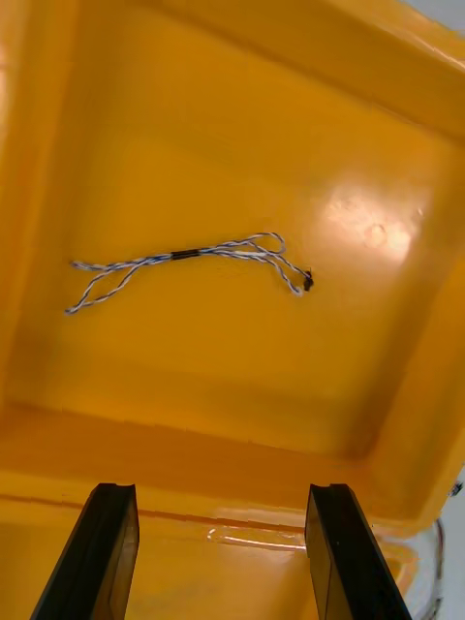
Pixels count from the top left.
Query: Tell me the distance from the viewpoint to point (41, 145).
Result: about 22.1 centimetres
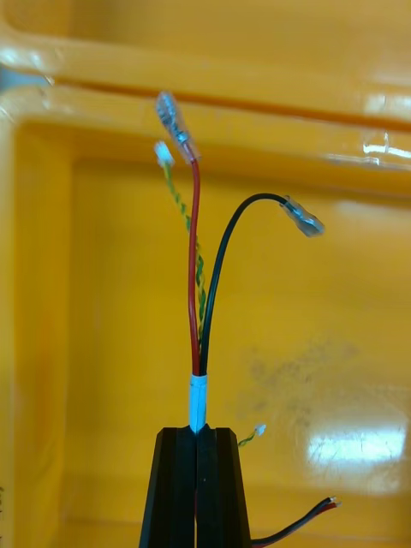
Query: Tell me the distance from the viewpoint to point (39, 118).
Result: about 14.0 centimetres
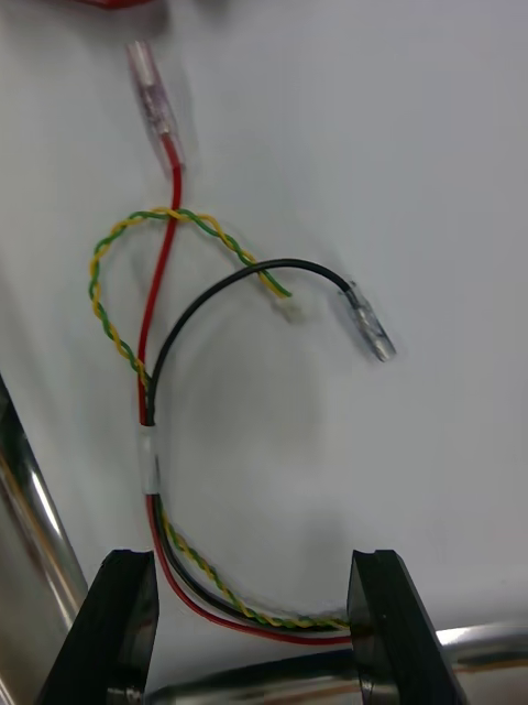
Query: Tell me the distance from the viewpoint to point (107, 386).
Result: about 11.4 centimetres
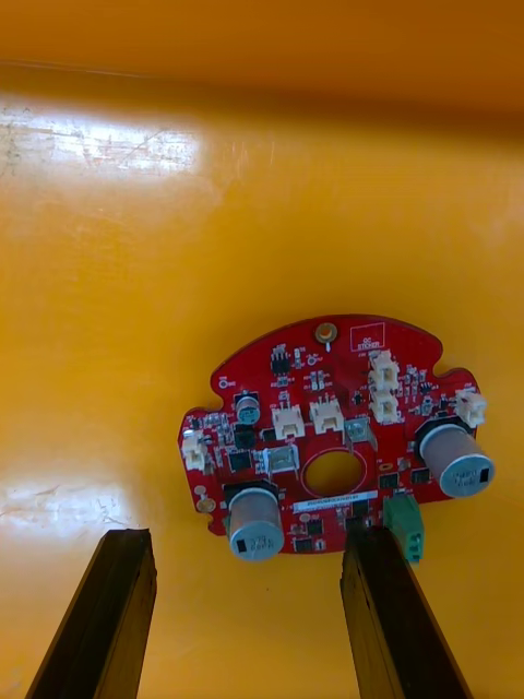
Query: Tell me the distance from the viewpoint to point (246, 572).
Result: about 15.5 centimetres
